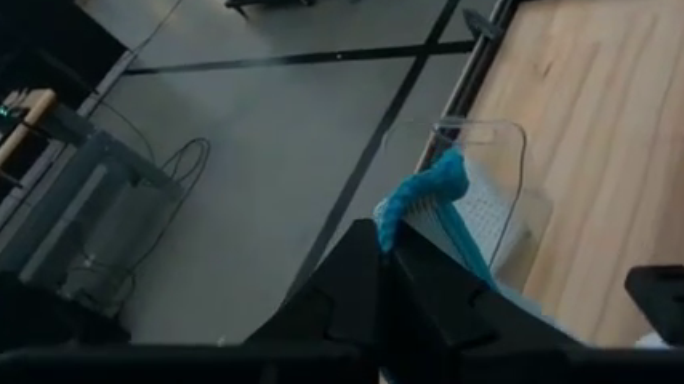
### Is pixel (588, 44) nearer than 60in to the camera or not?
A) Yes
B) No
A)

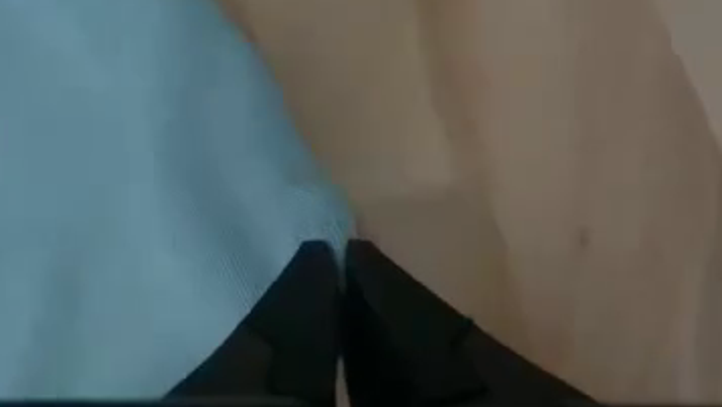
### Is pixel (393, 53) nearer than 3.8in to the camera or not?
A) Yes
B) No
B)

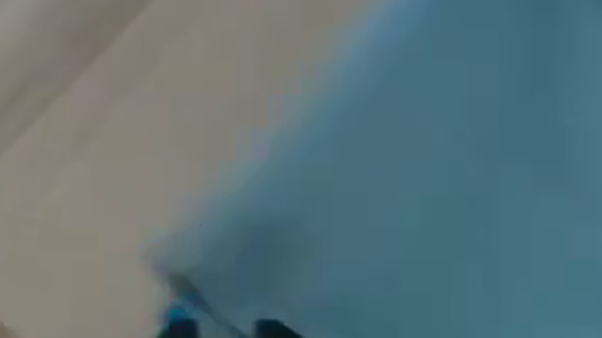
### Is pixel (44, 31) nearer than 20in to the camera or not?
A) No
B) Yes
B)

